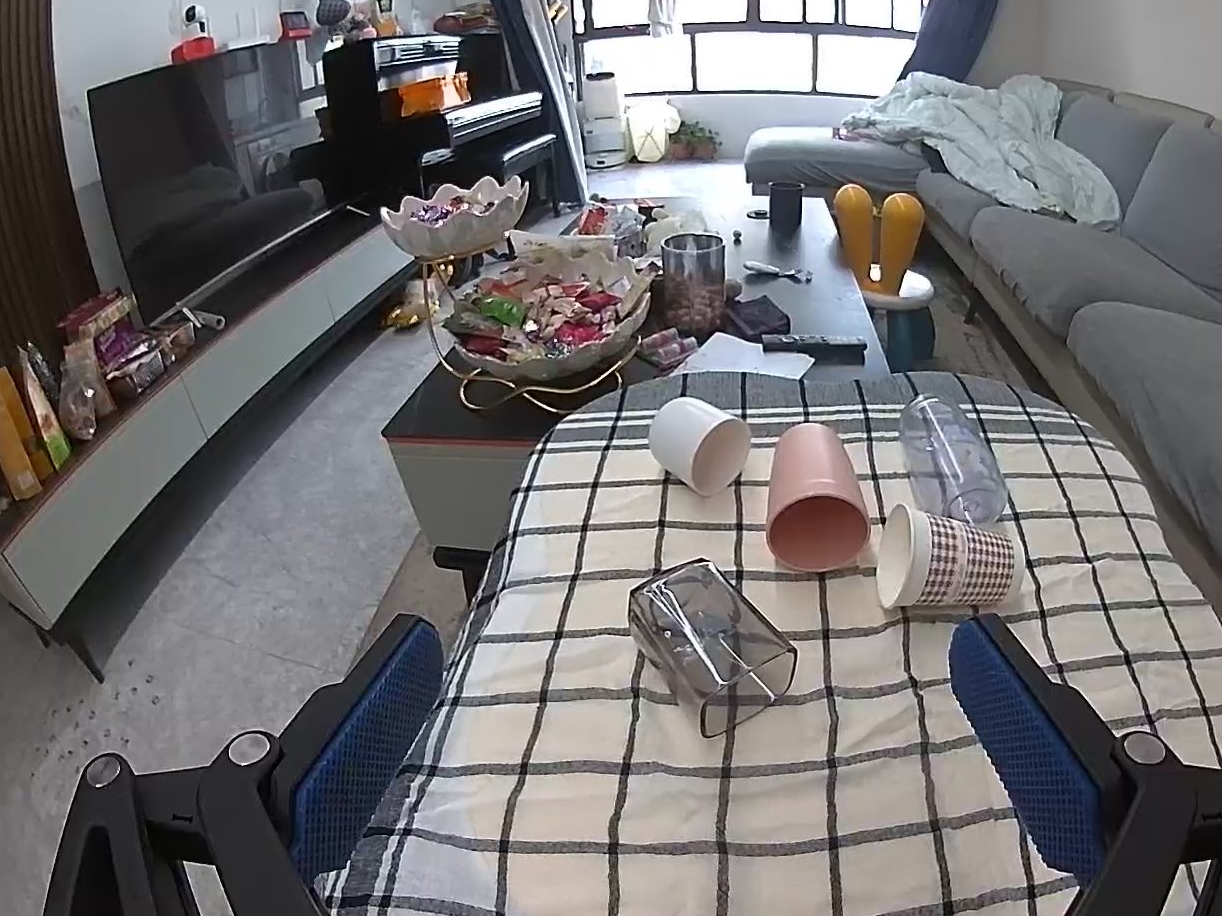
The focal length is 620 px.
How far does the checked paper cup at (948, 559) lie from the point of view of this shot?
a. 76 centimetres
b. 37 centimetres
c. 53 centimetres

b.

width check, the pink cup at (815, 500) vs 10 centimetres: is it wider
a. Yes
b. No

b.

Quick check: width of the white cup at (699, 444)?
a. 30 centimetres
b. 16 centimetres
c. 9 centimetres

c.

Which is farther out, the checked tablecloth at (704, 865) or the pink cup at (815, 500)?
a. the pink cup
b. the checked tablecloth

a.

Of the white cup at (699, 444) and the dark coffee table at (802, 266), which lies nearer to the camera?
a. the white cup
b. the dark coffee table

a.

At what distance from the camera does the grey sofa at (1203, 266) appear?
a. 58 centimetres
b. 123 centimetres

b.

